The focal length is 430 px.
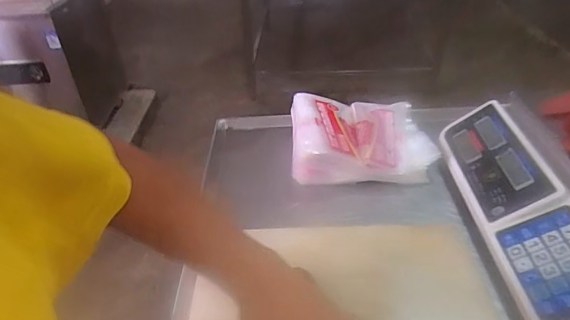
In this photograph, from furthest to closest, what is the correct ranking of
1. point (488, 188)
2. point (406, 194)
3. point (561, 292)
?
point (406, 194), point (488, 188), point (561, 292)

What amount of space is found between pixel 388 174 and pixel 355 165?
0.173 ft

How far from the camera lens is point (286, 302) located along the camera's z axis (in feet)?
1.052

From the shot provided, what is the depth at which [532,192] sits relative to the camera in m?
0.487

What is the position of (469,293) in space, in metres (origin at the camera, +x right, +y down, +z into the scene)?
(0.189, 0.137, 0.439)

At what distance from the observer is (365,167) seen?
22.89 inches

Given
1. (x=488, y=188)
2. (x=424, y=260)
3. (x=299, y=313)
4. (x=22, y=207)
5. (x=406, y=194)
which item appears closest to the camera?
(x=22, y=207)

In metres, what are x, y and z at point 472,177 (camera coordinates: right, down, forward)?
(0.248, 0.023, 0.568)

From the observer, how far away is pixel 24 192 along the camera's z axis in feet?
0.833

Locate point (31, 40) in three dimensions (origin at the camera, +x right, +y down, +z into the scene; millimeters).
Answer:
(-973, -458, 1649)

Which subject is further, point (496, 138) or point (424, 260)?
point (496, 138)

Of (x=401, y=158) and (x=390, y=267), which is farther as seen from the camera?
(x=401, y=158)

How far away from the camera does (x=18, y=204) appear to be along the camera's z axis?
9.84 inches

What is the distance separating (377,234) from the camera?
1.651ft

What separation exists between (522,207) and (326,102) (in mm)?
316

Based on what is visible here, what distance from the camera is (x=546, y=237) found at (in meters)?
0.446

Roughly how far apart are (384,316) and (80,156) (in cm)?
31.2

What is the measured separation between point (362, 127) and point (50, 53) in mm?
1492

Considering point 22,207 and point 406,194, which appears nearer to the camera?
point 22,207

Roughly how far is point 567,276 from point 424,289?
13.3 centimetres

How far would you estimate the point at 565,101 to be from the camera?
22.89 inches

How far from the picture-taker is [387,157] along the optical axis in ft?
1.991
